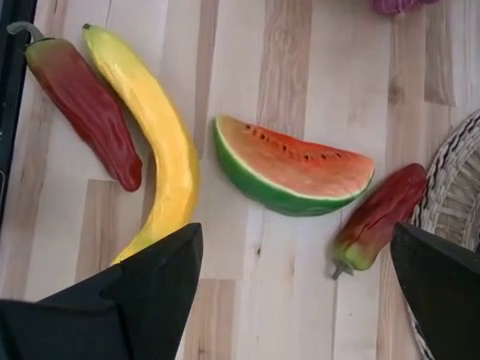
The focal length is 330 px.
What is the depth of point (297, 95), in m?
0.307
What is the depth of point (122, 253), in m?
0.243
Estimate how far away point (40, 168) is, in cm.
25.0
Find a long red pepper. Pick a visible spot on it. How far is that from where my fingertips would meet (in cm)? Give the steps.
Where the fingertips would meet: pixel (297, 237), depth ≈ 10.9 cm
Long red pepper: pixel (80, 96), depth ≈ 23.7 cm
Forward = object depth - fingertip depth = 23.7 - 10.9 = 12.8 cm
Right of the fingertips ≈ -14.8 cm
Down from the fingertips ≈ -8.1 cm
Total distance = √(forward² + right² + down²) = √(12.8² + (-14.8)² + (-8.1)²) = 21.2 cm
